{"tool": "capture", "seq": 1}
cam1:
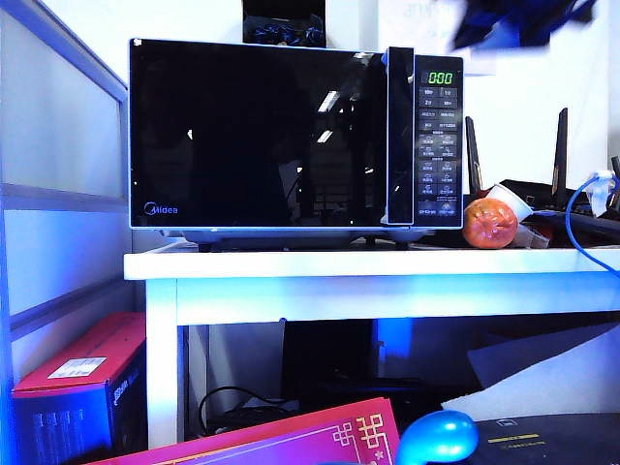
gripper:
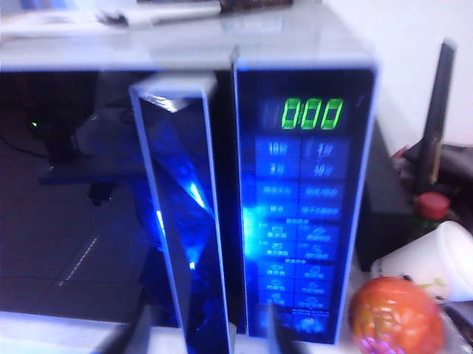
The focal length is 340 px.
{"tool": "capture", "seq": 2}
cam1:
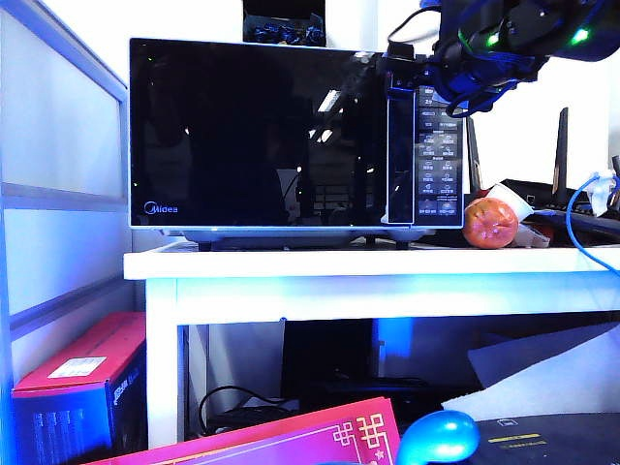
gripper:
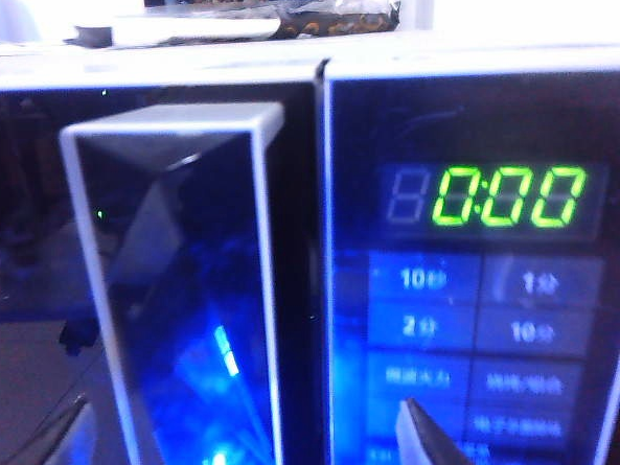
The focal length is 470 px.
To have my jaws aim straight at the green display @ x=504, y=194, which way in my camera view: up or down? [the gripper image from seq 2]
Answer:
up
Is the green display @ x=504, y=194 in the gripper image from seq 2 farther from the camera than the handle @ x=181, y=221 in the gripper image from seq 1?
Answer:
no
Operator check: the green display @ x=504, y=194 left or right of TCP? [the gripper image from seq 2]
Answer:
right
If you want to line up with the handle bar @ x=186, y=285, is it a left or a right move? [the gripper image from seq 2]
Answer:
left
